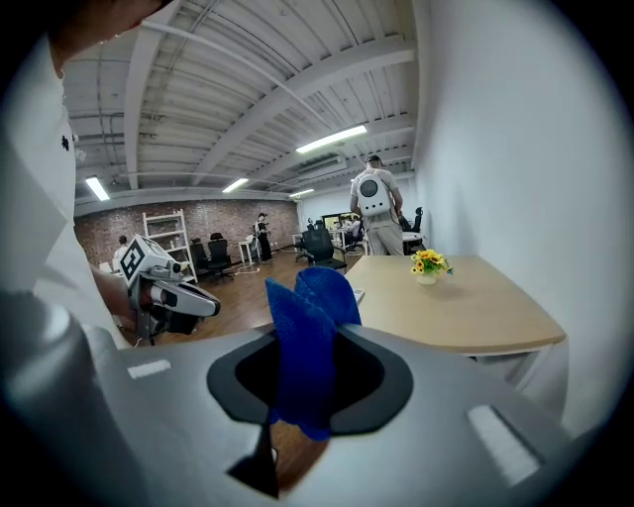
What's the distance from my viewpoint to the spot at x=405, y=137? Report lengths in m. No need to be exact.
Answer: Looks like 2.74 m.
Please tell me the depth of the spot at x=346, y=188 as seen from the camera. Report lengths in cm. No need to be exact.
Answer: It's 526 cm away.
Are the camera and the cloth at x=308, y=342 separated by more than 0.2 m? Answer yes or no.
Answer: no
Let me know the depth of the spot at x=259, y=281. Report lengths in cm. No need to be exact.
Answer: 305 cm, roughly.
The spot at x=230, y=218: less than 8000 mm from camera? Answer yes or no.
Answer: yes
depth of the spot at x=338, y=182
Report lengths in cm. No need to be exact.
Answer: The depth is 525 cm.
